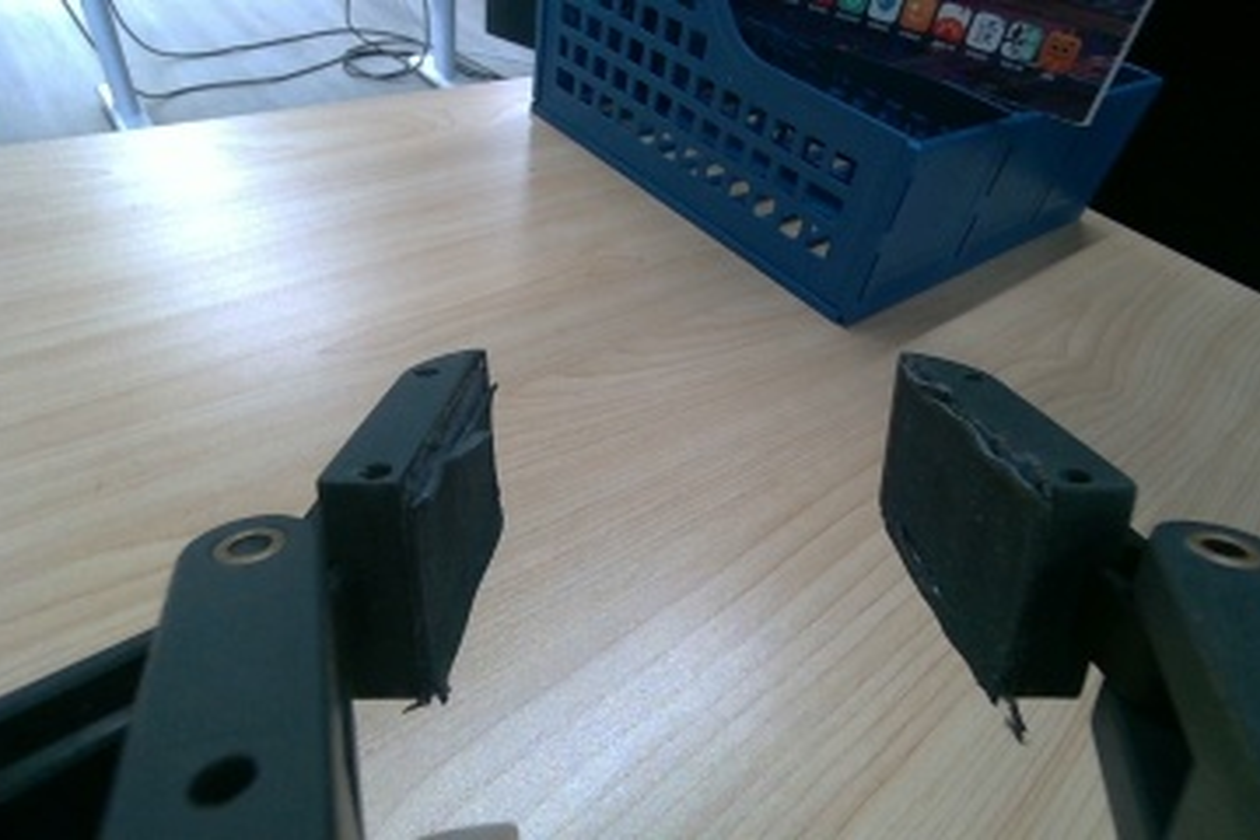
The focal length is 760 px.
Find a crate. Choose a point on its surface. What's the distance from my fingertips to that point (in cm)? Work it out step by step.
Where the fingertips would meet: pixel (677, 387), depth ≈ 10.8 cm
Crate: pixel (862, 208), depth ≈ 32.3 cm
Forward = object depth − fingertip depth = 32.3 − 10.8 = 21.5 cm
Right of the fingertips ≈ 8.8 cm
Down from the fingertips ≈ -8.6 cm
Distance = √(forward² + right² + down²) = √(21.5² + 8.8² + (-8.6)²) = 24.8 cm
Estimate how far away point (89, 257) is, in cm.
30.3
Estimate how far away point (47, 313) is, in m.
0.277
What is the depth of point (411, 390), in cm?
9.5
